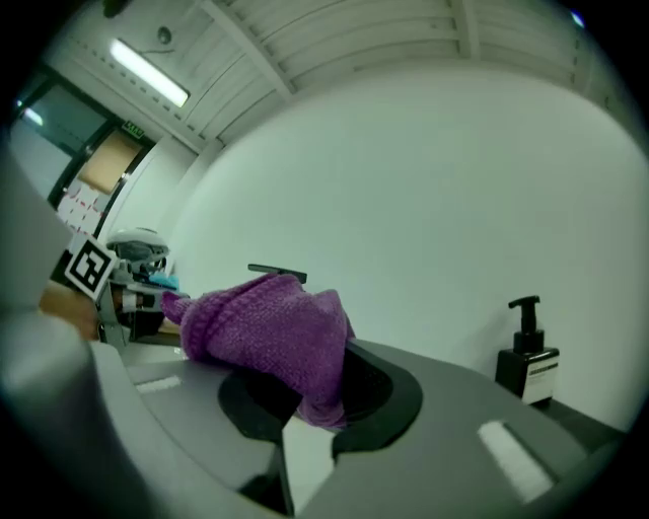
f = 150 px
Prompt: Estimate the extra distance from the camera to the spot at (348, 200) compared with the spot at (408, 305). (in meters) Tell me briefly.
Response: Just about 0.12 m.

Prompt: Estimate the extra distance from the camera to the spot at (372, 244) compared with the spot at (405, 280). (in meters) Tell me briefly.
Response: Just about 0.04 m.

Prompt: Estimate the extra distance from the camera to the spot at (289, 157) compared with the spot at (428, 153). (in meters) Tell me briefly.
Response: Just about 0.26 m.

